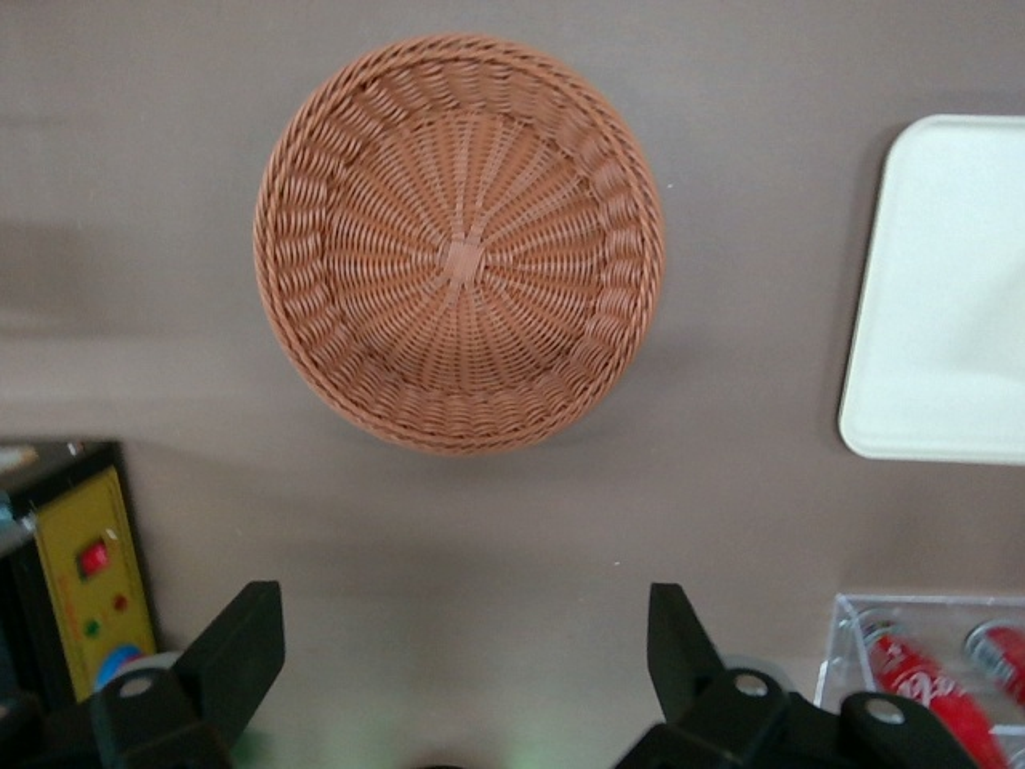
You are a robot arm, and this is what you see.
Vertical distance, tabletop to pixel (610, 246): 2.2 centimetres.
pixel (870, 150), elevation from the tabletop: 0.0 centimetres.
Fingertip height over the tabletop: 36.1 centimetres.
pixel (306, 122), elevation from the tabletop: 5.5 centimetres.
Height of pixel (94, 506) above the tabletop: 4.9 centimetres.
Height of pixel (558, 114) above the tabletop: 3.3 centimetres.
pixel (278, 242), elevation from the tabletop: 4.7 centimetres.
